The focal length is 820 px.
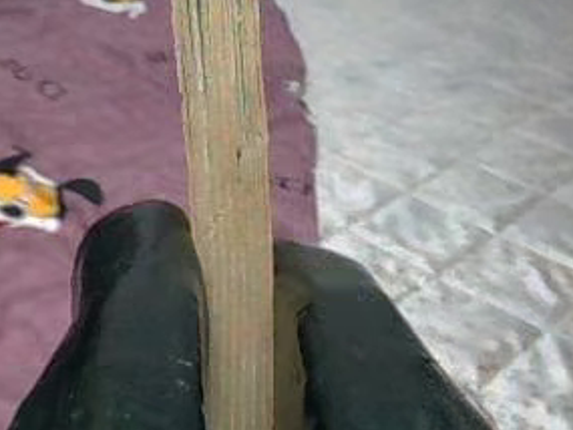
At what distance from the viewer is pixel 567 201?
2.760ft

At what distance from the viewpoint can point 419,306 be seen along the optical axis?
686mm

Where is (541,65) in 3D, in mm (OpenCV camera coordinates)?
(328, -196, 1115)

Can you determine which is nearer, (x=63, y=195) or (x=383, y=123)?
(x=63, y=195)

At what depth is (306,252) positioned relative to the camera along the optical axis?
0.090 meters

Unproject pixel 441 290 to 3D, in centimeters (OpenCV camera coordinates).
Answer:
(12.6, 6.3, 70.5)

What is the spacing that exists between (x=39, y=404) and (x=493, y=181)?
823 millimetres

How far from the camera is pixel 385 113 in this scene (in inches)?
37.84

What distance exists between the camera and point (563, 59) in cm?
113.5

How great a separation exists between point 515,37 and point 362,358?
1191 millimetres

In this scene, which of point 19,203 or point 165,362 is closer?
point 165,362

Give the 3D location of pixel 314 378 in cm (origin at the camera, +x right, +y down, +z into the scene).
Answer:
(0.2, 1.4, 7.0)

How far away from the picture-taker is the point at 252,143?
90mm

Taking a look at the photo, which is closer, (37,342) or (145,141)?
(37,342)

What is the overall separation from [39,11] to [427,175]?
1.725ft

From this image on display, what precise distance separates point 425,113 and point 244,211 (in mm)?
905

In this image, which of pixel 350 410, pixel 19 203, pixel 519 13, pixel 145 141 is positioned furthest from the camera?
pixel 519 13

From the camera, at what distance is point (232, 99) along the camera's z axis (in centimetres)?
9.0

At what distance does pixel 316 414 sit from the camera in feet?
0.220

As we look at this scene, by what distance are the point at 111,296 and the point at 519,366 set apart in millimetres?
605

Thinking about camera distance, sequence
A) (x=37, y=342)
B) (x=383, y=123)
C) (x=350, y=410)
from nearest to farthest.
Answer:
1. (x=350, y=410)
2. (x=37, y=342)
3. (x=383, y=123)

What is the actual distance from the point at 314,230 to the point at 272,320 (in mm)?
655

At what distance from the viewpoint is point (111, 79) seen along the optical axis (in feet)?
2.962
